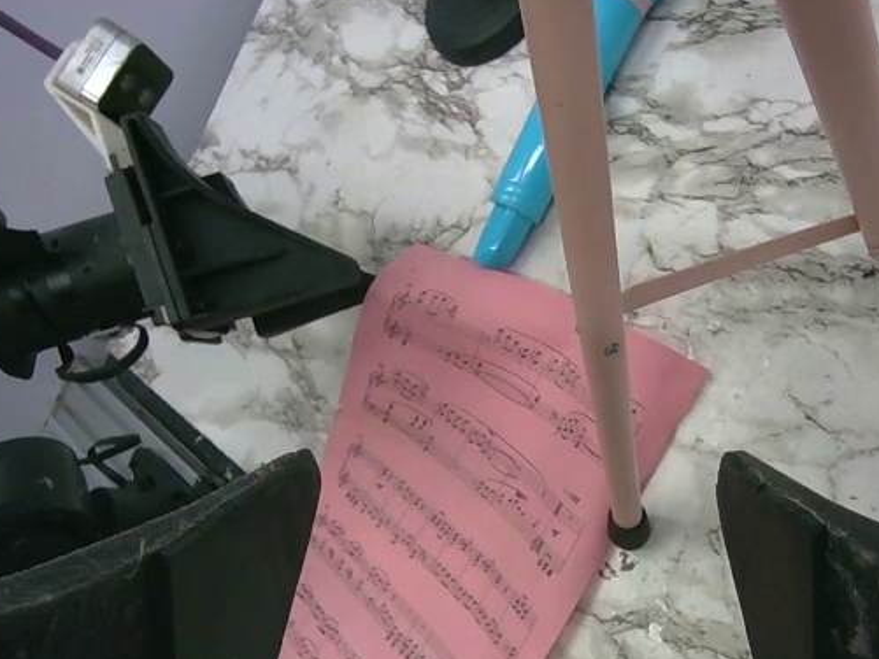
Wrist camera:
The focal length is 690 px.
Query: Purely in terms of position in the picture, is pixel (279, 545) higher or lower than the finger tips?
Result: Lower
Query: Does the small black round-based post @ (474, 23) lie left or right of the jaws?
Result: Left
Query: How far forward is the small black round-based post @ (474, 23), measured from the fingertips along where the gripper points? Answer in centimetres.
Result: 39.9 centimetres
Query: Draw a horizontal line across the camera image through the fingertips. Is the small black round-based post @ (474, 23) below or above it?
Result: Above
